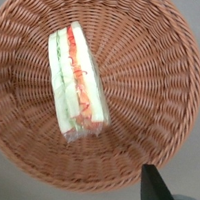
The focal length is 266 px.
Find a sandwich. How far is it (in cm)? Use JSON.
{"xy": [78, 83], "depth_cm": 29.4}
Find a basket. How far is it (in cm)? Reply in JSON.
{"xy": [152, 72], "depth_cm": 37.4}
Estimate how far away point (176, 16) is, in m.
0.319
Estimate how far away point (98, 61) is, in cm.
37.3
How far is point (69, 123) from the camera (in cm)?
27.4
